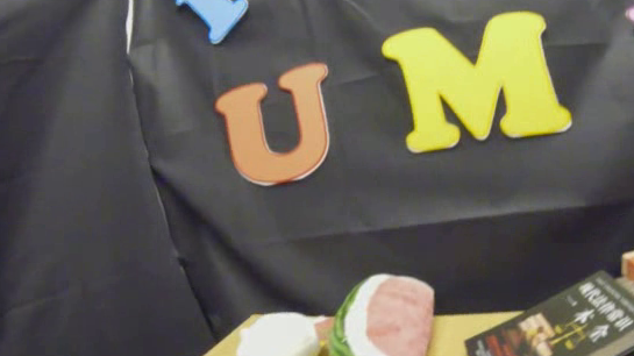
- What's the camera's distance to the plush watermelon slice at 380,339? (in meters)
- 0.481 m
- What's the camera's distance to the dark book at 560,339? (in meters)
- 0.385 m
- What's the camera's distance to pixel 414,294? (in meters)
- 0.589 m
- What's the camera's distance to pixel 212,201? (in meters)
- 1.035 m
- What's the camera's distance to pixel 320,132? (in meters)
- 0.891 m
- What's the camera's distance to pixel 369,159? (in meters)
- 0.841 m
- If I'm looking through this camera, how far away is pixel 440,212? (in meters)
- 0.771 m
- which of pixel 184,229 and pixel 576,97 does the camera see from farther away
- Pixel 184,229
